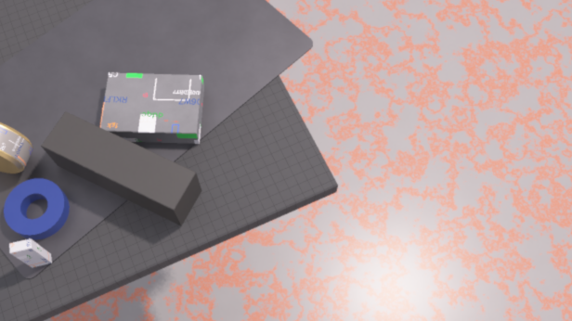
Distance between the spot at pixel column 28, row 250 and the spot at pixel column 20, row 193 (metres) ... 0.098 m
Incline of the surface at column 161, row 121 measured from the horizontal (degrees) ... 0°
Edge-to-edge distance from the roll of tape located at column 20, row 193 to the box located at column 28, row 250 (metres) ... 0.021 m
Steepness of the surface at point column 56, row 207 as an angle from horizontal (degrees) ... 0°
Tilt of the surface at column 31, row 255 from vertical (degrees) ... 0°
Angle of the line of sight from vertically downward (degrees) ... 24°
